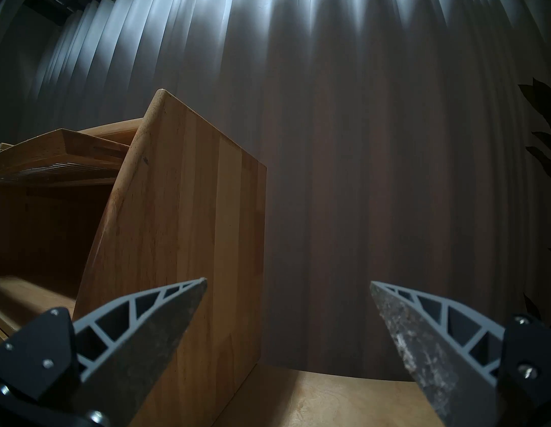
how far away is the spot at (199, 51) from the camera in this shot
121.4 centimeters or so.

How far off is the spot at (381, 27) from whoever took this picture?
Looks like 97.1 centimeters.

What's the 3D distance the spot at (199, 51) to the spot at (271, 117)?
They're about 58.6 centimeters apart.

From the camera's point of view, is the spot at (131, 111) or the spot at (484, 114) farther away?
The spot at (131, 111) is farther.

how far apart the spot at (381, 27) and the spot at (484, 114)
My estimate is 58.8 centimeters.

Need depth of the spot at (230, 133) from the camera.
I'd say 112.1 centimeters.

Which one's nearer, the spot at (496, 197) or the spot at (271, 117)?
Going with the spot at (496, 197).

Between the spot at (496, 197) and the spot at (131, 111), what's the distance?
I get 175.0 centimeters.

